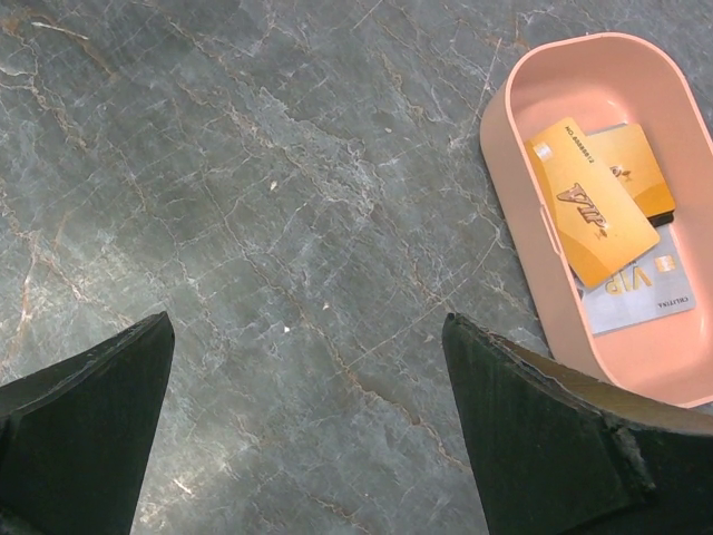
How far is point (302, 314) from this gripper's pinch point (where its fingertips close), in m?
0.106

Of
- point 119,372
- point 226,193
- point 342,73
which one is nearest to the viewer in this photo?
point 119,372

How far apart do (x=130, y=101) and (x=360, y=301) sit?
17.1 cm

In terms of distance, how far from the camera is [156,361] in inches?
5.04

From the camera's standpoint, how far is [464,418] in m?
0.134

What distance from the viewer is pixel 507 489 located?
0.105 meters

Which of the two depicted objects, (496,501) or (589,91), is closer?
(496,501)

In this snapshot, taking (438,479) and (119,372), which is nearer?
(119,372)

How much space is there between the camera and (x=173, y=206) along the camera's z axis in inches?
10.00

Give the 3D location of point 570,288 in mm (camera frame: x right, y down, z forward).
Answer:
(99, 10, 233)

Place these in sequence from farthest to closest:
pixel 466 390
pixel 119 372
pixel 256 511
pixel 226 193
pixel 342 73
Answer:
pixel 342 73
pixel 226 193
pixel 256 511
pixel 466 390
pixel 119 372

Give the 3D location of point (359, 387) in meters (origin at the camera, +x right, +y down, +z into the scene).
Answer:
(0.001, 0.062, 0.251)

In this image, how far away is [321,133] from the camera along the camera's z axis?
276mm

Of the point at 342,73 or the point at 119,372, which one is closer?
the point at 119,372

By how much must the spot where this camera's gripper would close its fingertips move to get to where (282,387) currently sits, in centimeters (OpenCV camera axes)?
(-2.3, 4.4, 9.6)

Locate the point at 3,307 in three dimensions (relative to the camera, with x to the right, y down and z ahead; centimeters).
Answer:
(-18.1, 2.0, 23.0)

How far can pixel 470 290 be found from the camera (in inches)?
10.68

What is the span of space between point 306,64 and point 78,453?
253 mm

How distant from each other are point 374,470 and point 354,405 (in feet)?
0.111

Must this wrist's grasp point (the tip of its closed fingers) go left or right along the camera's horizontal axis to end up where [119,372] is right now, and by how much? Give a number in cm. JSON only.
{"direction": "left", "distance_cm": 3.8}

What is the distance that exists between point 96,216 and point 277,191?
0.324 feet

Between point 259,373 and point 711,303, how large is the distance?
0.812ft

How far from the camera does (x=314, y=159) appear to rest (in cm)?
27.2

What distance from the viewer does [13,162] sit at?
245mm

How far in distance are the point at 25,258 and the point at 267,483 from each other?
17.1cm

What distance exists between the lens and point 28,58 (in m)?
0.257

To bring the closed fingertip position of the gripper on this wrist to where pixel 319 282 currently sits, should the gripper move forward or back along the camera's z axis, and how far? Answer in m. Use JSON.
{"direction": "forward", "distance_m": 0.110}
